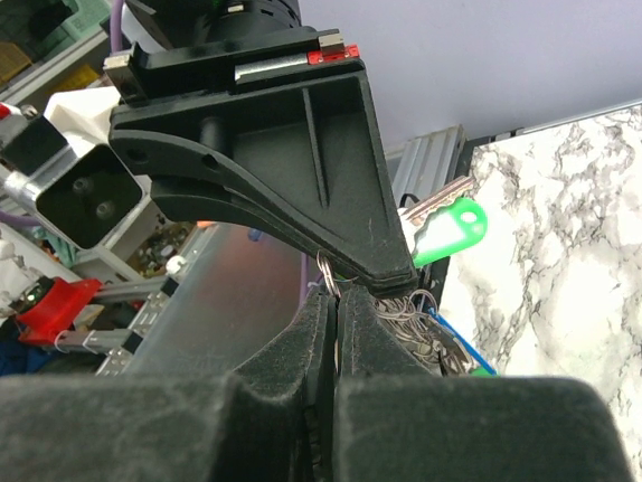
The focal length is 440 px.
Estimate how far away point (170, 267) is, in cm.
84.9
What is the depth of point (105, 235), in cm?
21.0
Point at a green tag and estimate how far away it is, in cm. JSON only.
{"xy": [455, 228], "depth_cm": 15.2}
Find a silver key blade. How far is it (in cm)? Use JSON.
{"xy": [443, 198], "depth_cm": 15.9}
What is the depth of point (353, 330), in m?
0.100
